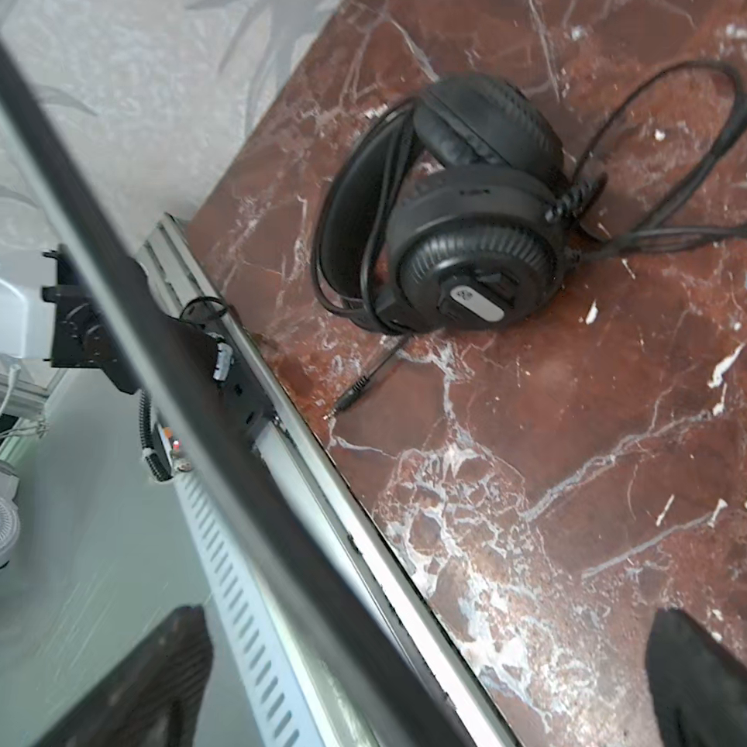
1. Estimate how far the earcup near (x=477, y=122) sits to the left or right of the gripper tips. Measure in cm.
3.5 centimeters to the right
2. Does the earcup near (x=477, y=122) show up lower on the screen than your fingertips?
no
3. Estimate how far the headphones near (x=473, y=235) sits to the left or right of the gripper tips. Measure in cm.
3.0 centimeters to the right
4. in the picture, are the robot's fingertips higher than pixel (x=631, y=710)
yes
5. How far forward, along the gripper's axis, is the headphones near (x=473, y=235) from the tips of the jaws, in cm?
19.2 centimeters
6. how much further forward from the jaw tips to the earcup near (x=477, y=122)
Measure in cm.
23.9 centimeters
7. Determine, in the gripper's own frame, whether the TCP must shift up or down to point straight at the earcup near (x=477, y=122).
up
